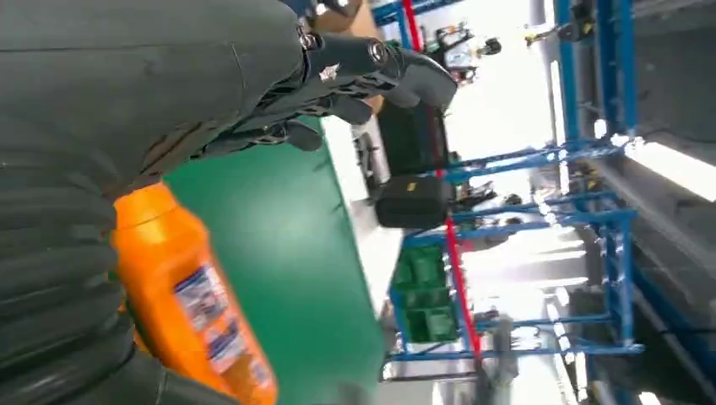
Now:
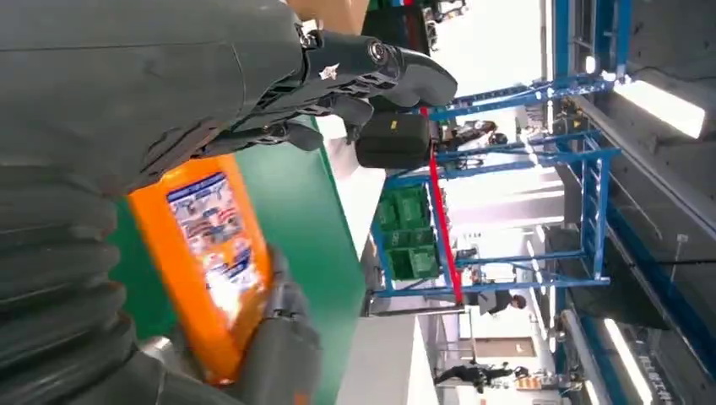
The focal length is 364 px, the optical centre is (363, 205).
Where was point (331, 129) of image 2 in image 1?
[352, 190]
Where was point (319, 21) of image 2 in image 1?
hidden
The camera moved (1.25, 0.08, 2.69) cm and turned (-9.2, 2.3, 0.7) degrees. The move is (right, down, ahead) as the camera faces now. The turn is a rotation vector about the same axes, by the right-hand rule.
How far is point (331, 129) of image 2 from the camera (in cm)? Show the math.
Match in image 1: (352, 190)
Lens distortion: small
Corrected for the turn = (352, 190) rotated by (9.2, -2.3, -0.7) degrees = (336, 131)
Parallax in x = 336 - 331 = 5 px, too small to triangulate
Depth: about 85.4 cm
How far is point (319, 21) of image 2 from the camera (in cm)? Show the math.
Match in image 1: hidden, so can't triangulate
Depth: about 76.5 cm
